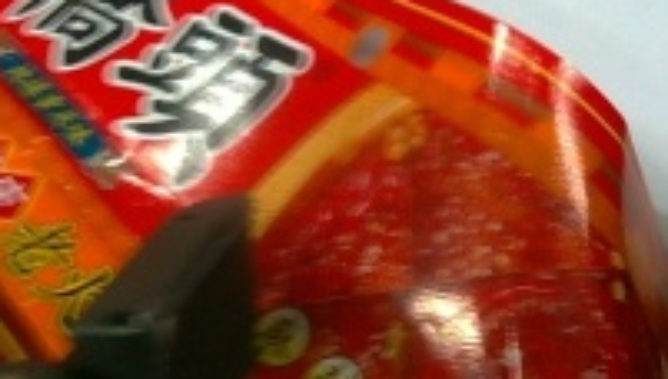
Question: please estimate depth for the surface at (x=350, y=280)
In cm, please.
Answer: ~10.6 centimetres.

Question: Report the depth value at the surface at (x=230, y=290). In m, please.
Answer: ~0.083 metres.

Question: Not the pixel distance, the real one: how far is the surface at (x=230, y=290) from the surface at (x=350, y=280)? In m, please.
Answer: ~0.027 metres.

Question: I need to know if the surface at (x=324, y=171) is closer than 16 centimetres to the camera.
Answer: Yes.

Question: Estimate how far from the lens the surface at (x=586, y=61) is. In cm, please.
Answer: ~13.4 centimetres.

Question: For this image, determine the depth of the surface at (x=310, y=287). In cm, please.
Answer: ~9.8 centimetres.

